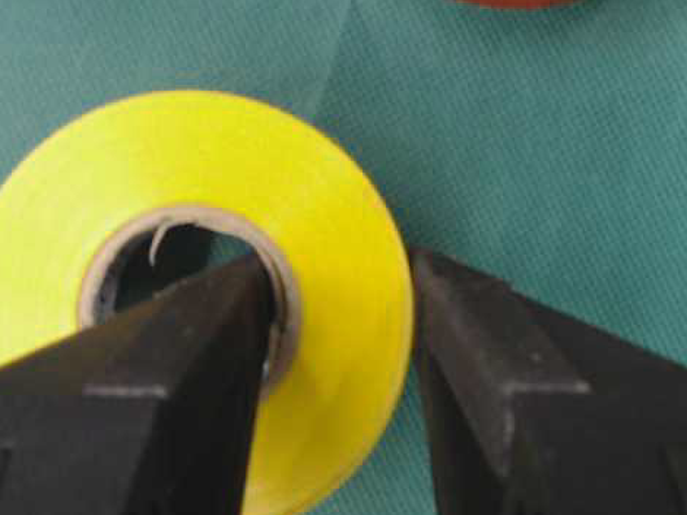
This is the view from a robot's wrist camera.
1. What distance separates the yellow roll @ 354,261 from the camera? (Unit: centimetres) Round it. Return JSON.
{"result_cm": 15}
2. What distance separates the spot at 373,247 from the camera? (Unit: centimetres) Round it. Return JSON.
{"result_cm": 15}
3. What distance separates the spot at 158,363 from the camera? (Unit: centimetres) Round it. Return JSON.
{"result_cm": 10}
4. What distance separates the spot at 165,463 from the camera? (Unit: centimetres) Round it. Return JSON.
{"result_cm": 9}
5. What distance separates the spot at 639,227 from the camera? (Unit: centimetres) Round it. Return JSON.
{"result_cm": 18}
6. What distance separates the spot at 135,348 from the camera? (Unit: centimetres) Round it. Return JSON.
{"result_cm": 10}
